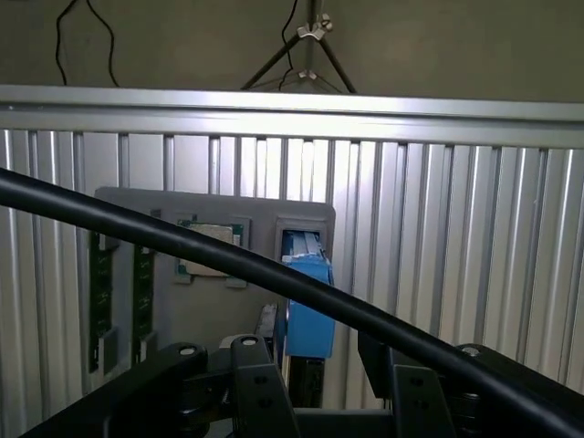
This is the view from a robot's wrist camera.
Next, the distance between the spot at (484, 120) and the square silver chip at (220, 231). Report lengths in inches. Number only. 9.5
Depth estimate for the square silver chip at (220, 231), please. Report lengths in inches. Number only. 11.4
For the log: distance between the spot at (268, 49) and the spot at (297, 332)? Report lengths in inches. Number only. 45.0
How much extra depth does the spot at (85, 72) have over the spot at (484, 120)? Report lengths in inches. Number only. 32.6
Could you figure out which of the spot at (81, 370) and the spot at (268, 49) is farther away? spot at (268, 49)
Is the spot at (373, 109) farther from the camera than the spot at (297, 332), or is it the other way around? spot at (373, 109)
